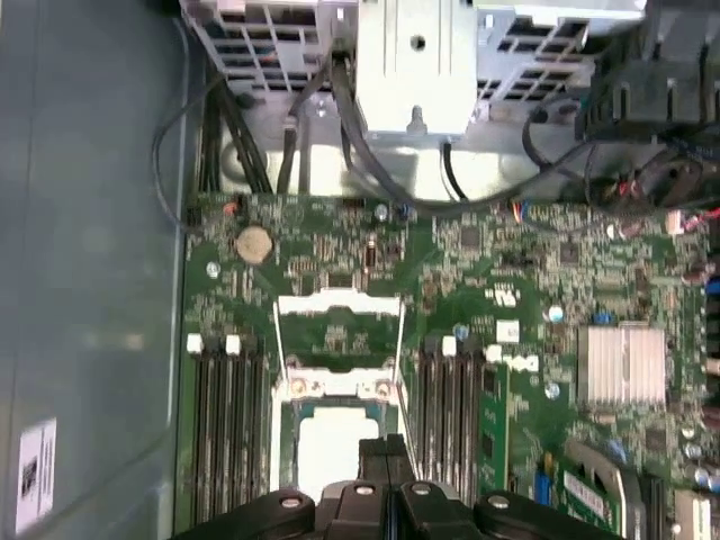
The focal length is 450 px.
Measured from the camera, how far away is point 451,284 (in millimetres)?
255

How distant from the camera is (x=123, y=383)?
192mm

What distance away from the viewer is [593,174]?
0.842 feet

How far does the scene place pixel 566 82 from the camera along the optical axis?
0.790ft

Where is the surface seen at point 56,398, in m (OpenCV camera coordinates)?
(-0.101, 0.042, 0.148)

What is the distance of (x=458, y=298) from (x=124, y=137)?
18.5cm

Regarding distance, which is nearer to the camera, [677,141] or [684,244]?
[677,141]

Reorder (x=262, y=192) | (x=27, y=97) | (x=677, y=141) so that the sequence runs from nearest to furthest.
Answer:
(x=27, y=97) < (x=677, y=141) < (x=262, y=192)

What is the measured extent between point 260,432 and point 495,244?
17.0cm

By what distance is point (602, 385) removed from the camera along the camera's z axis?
0.795ft

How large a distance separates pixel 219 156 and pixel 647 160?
0.250 metres

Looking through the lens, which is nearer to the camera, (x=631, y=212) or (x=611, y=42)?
(x=611, y=42)

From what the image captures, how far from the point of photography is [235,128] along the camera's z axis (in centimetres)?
26.3

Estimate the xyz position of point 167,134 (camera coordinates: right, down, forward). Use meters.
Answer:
(-0.098, -0.072, 0.228)

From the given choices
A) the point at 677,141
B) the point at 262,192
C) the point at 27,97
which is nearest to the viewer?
the point at 27,97

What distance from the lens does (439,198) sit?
10.71 inches

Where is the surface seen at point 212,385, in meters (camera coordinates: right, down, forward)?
(-0.081, 0.061, 0.247)

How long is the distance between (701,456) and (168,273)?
1.037 ft

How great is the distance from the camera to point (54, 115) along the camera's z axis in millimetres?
143

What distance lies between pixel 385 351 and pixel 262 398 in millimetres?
73

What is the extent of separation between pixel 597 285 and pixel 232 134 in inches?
9.12

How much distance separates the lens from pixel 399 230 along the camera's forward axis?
25.6 centimetres

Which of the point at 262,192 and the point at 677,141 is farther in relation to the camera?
the point at 262,192
